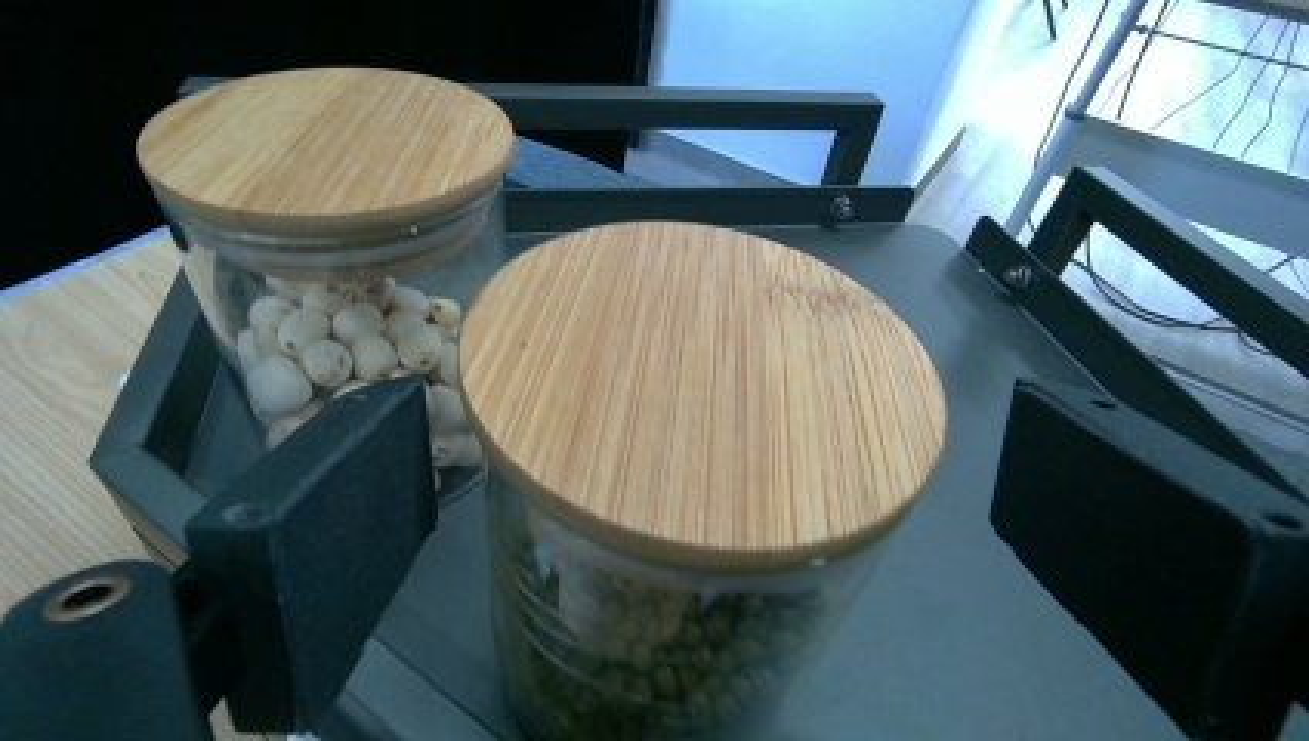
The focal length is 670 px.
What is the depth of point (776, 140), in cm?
168.4
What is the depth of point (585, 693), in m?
0.10
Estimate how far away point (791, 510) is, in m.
0.07
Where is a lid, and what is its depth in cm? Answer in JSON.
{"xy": [705, 402], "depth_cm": 8.5}
